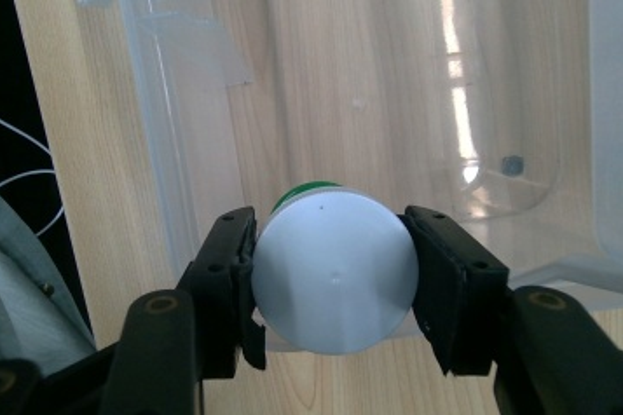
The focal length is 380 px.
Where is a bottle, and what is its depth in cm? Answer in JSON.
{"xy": [334, 269], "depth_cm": 8.5}
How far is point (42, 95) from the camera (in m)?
0.201
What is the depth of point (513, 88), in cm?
19.9
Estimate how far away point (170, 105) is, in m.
0.201
